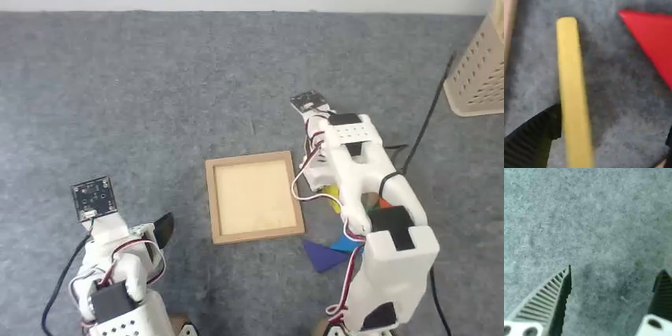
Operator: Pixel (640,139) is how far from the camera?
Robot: 13.4 centimetres
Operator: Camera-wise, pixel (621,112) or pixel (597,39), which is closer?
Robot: pixel (597,39)
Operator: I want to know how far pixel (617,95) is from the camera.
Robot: 11.9 centimetres
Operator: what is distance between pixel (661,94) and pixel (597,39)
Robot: 4.6 centimetres
